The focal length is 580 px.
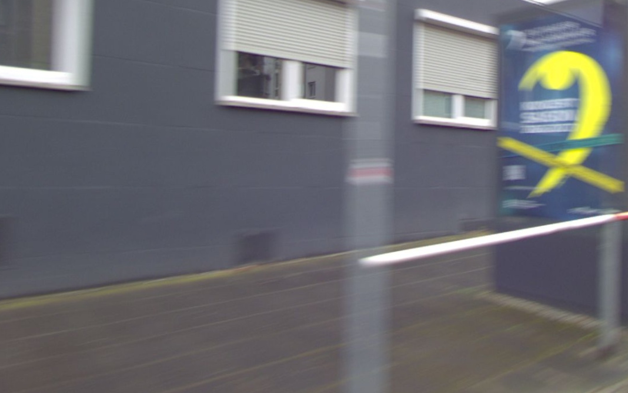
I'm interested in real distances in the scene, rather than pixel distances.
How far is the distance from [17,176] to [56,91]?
79cm

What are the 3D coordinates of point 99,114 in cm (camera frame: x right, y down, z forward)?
(-203, -76, 580)

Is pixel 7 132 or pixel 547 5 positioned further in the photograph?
pixel 7 132

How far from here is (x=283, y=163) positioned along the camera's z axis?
6886mm

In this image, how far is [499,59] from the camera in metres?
5.22

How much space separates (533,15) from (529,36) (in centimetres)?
19

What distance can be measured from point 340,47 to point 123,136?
2.83 metres

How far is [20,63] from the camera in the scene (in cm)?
552

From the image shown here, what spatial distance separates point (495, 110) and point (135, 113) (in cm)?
352

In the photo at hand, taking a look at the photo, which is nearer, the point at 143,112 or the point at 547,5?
the point at 547,5

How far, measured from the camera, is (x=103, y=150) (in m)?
5.85

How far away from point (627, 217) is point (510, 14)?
20.0ft

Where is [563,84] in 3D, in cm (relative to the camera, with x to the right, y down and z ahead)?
(211, -90, 467)

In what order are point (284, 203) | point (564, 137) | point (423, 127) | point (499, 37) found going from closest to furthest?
point (564, 137) → point (499, 37) → point (284, 203) → point (423, 127)

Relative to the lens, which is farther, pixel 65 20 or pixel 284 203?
pixel 284 203

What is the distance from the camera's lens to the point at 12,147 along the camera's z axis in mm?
5471

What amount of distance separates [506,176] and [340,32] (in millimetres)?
3118

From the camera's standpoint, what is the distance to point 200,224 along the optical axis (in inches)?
250

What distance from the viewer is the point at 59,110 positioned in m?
5.64

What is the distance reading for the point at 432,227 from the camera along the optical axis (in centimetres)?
815

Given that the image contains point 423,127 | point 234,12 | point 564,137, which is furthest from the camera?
point 423,127

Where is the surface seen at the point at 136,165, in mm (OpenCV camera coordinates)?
(-1735, -312, 6009)

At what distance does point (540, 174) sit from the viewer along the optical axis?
491 centimetres
